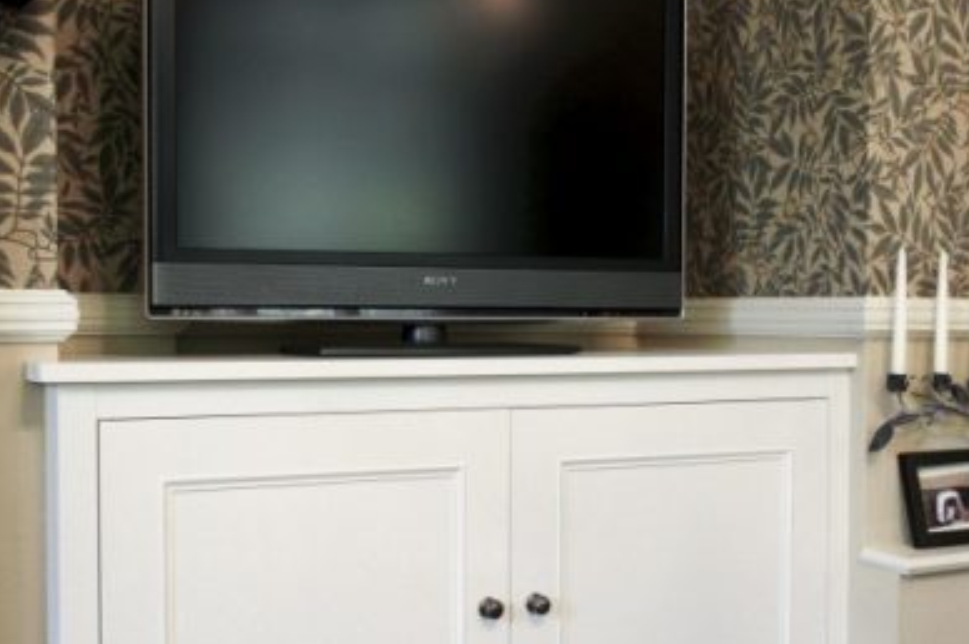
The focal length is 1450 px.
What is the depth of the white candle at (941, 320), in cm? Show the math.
Edge pixels: (942, 249), (940, 376)
True size ≈ 22.9 cm
Apparent size = √((942 − 940)² + (376 − 249)²) = 127 px
Distance from the camera = focal length × true size ÷ apparent size = 1450 × 22.9 ÷ 127 = 261.5 cm
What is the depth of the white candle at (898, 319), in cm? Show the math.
Edge pixels: (902, 247), (897, 376)
True size ≈ 23.2 cm
Apparent size = √((902 − 897)² + (376 − 247)²) = 129 px
Distance from the camera = focal length × true size ÷ apparent size = 1450 × 23.2 ÷ 129 = 260.8 cm
